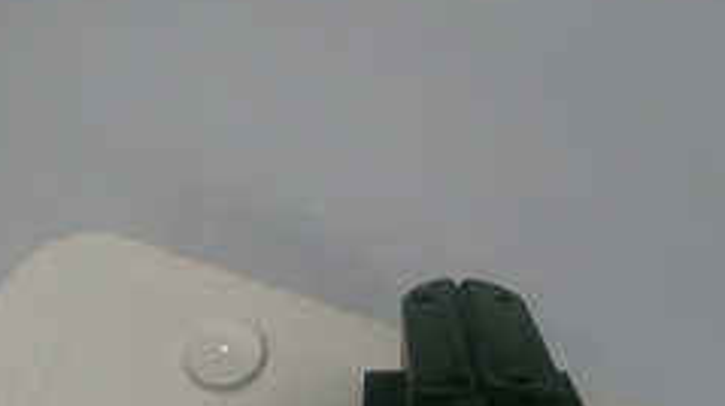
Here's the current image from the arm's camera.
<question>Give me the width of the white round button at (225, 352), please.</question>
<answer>Just about 1.4 cm.</answer>
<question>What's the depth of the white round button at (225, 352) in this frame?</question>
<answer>Looks like 12.1 cm.</answer>
